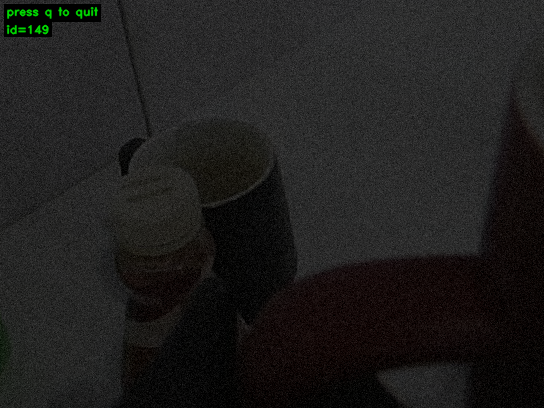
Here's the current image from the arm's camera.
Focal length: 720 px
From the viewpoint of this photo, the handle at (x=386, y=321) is 8 centimeters away.
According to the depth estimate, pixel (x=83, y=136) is 53 centimeters from the camera.
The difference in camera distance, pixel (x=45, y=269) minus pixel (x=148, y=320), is 19 centimeters.
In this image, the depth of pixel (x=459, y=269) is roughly 8 centimeters.
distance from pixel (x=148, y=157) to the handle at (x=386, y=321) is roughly 36 centimeters
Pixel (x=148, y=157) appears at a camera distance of 42 centimeters.
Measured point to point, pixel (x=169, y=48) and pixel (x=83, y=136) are 10 centimeters apart.
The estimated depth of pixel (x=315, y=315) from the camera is 8 centimeters.
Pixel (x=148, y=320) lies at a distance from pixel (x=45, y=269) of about 22 centimeters.
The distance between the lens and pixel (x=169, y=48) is 56 centimeters.
